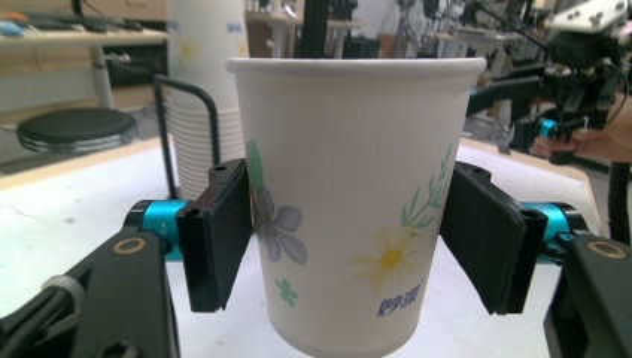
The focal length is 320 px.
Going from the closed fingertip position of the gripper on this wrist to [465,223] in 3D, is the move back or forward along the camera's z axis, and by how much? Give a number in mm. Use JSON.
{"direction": "back", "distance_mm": 32}

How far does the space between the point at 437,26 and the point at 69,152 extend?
5026mm

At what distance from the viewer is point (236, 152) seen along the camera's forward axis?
10.68 inches

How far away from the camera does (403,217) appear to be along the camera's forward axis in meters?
0.069

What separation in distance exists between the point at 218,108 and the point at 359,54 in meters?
4.263

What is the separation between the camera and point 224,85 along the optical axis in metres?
0.240

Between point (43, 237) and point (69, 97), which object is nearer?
point (43, 237)

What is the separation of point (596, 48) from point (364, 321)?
35.7 centimetres

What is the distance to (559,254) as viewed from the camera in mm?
67

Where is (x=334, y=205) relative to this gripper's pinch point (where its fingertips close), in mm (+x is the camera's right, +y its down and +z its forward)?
(-7, -1, -47)

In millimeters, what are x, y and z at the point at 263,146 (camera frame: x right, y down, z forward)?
(-11, -7, 69)

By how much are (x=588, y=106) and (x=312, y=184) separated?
0.353 meters

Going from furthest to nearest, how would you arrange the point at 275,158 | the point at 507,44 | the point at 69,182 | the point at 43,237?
the point at 507,44 > the point at 69,182 > the point at 43,237 > the point at 275,158

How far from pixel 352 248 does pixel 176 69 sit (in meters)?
0.221

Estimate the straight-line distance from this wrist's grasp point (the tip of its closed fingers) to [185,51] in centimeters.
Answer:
18.2

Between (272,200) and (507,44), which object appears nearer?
(272,200)

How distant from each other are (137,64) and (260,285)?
8.608 feet

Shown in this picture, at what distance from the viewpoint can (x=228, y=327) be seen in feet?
0.674

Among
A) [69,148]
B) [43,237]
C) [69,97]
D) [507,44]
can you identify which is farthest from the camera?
[69,97]

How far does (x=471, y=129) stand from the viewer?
2.859 metres

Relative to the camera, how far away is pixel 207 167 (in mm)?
266

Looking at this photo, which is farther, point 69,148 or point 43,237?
point 69,148

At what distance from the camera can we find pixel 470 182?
0.081 meters

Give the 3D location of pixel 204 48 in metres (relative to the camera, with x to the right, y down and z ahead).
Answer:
(-0.077, -0.091, 0.226)

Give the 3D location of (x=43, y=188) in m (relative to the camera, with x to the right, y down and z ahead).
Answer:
(-0.272, 0.011, 0.321)

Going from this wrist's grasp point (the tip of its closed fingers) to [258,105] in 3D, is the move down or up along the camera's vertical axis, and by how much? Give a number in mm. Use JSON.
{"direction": "up", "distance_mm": 21}

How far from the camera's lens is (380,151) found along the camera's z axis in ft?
0.203
